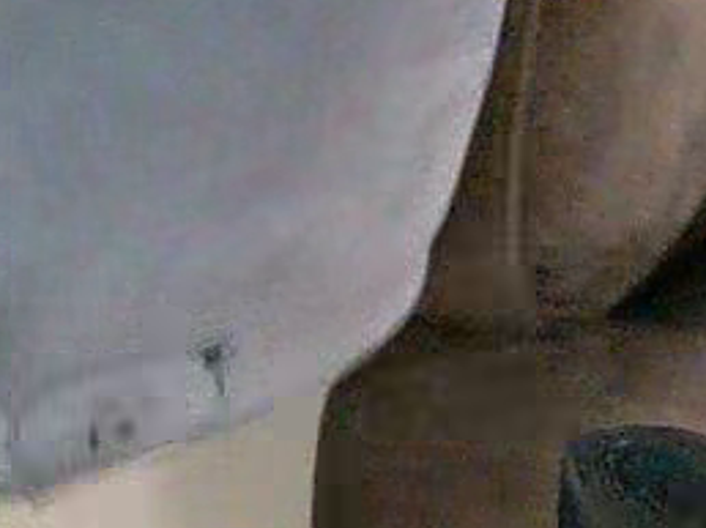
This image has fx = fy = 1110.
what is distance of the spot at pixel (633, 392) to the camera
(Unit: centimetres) 53.3 cm
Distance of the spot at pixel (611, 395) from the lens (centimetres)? 53.3 cm
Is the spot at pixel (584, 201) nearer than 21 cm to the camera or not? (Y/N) N
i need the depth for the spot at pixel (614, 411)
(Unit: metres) 0.527 m
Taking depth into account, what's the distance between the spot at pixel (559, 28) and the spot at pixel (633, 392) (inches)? 6.7 in
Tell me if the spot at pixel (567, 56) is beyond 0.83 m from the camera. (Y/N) N
